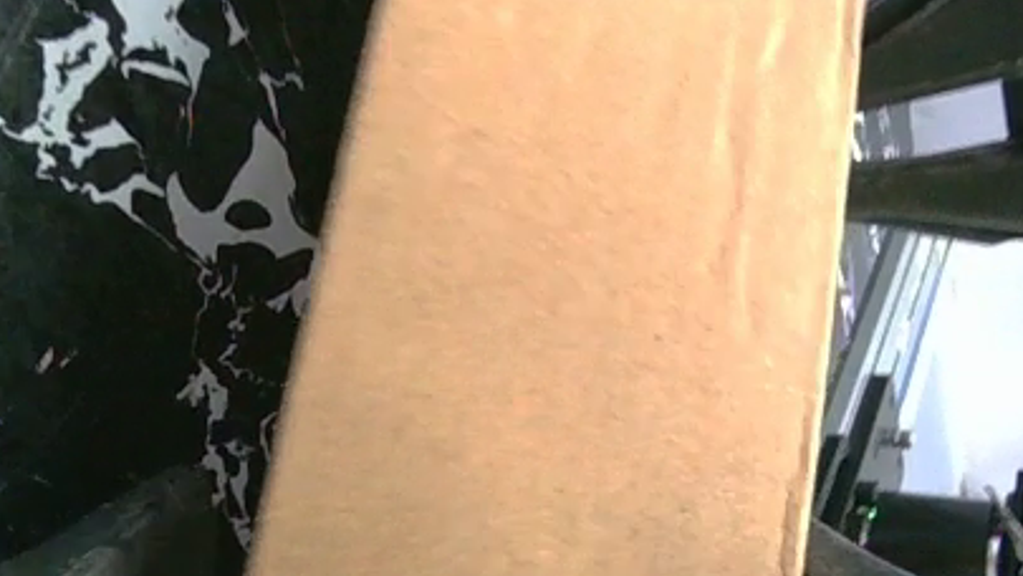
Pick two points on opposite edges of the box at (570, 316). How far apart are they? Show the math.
Real size ≈ 5.1 cm
Opposite edges: (314, 290), (826, 343)
Apparent size = √((826 - 314)² + (343 - 290)²) = 515 px
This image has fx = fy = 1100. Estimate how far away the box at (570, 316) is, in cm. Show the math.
Depth = focal length · real size / apparent size = 1100 · 5.1 / 515 = 10.9 cm
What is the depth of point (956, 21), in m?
0.180
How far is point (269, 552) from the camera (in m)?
0.101
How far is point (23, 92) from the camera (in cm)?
13.7
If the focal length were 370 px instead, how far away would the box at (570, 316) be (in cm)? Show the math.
Depth = focal length · real size / apparent size = 370 · 5.1 / 515 = 3.7 cm
